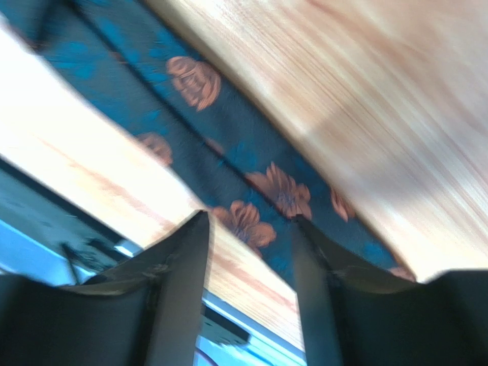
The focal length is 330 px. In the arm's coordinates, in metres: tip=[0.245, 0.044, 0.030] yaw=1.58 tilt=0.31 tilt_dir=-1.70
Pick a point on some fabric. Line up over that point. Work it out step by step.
Fabric: pixel (129, 65)
Spot straight below the gripper: (262, 185)
Error right in the picture ≈ -0.057 m
Error up in the picture ≈ 0.057 m
Picture right, in the arm's axes = (cos(yaw), sin(yaw)) = (cos(1.58), sin(1.58)) = (-0.009, 1.000)
Picture up, in the arm's axes = (-sin(yaw), cos(yaw)) = (-1.000, -0.009)
Move = error right × picture right + error up × picture up = -0.057 × (-0.009, 1.000) + 0.057 × (-1.000, -0.009) = (-0.056, -0.058) m
Target = tip + move = (0.245, 0.044) + (-0.056, -0.058) = (0.189, -0.014) m
Length of the move = √((-0.056)² + (-0.058)²) = 0.081 m
Lined up before moving (within 0.02 m)? 0.081 ≥ 0.02, so no
